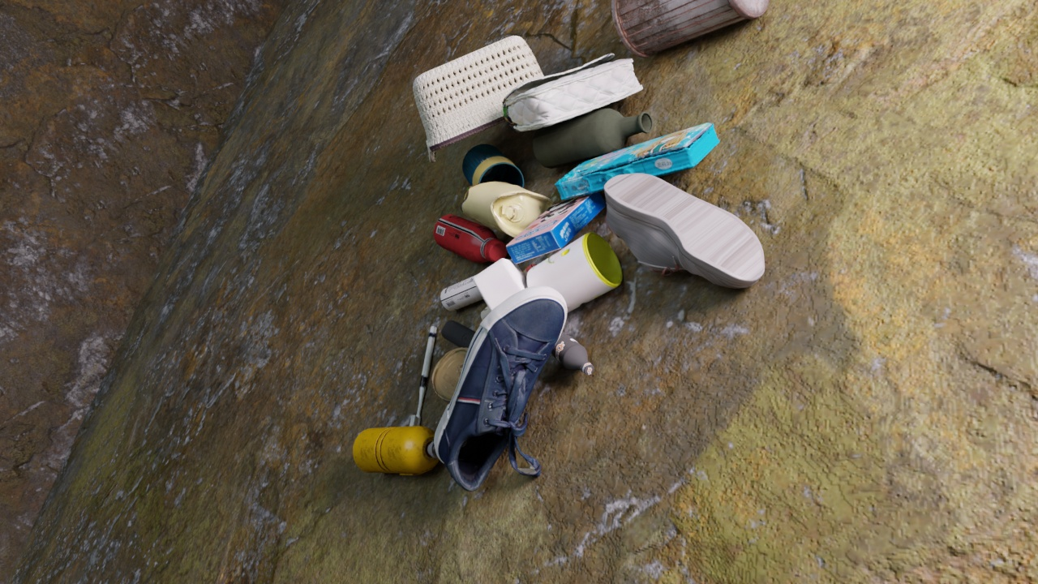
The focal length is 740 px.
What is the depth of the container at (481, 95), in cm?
128.7
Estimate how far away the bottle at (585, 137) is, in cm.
115.1
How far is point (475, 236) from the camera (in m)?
1.226
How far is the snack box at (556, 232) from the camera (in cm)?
107.7
